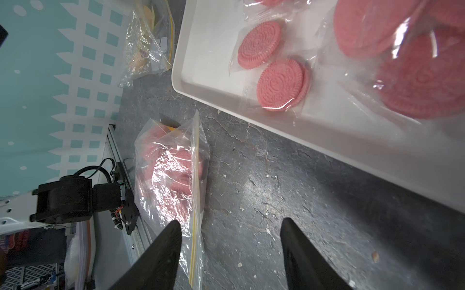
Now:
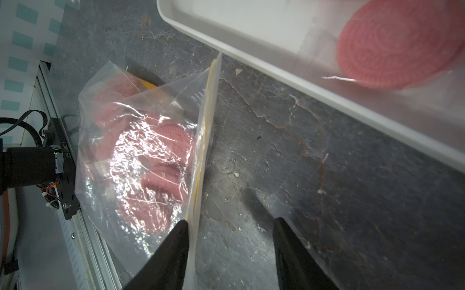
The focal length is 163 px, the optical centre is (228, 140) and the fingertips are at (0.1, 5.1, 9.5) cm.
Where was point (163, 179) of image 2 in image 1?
[180, 183]
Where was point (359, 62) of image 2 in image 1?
[264, 99]
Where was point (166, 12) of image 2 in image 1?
[176, 86]
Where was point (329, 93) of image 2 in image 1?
[254, 121]
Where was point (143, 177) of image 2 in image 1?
[169, 183]
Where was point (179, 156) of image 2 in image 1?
[187, 168]
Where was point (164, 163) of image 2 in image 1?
[180, 173]
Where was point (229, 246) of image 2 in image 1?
[226, 226]
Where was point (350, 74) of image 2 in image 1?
[262, 105]
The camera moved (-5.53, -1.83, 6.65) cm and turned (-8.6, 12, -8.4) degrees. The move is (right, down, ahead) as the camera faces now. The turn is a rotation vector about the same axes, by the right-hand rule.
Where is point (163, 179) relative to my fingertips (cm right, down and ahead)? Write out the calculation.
Same point in image 1: (180, 183)
Lens distortion: small
Corrected for the turn = (180, 183) rotated by (8.6, -12, 8.4) degrees = (137, 150)
Shift in y = 150 - 179 = -29 px
Pixels from centre = 150 - 140 = 10 px
Depth = (focal length * move down - pixels from centre * move ahead) / shift = (163 * (-1.83) - 10 * 6.65) / (-29) = (-298.29 - 66.5) / (-29) = -364.79 / (-29) = 12.6 cm
Right of the camera ≈ -5.0 cm
Down from the camera ≈ 2.8 cm
Offset = (right, down, depth) - fingertips = (-5.0, 2.8, 12.6) - (0.1, 5.1, 9.5) = (-5.1, -2.3, 3.1) cm
Between the fingers? no
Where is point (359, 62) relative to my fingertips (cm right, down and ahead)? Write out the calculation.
Same point in image 1: (264, 99)
Lens distortion: small
Corrected for the turn = (264, 99) rotated by (8.6, -12, 8.4) degrees = (238, 77)
Shift in x = 238 - 359 = -121 px
Pixels from centre = 238 - 228 = 10 px
Depth = (focal length * move right - pixels from centre * move ahead) / shift = (163 * (-5.53) - 10 * 6.65) / (-121) = (-901.39 - 66.5) / (-121) = -967.89 / (-121) = 8.0 cm
Right of the camera ≈ 6.4 cm
Down from the camera ≈ -3.6 cm
Offset = (right, down, depth) - fingertips = (6.4, -3.6, 8.0) - (0.1, 5.1, 9.5) = (6.3, -8.7, -1.5) cm
Between the fingers? no
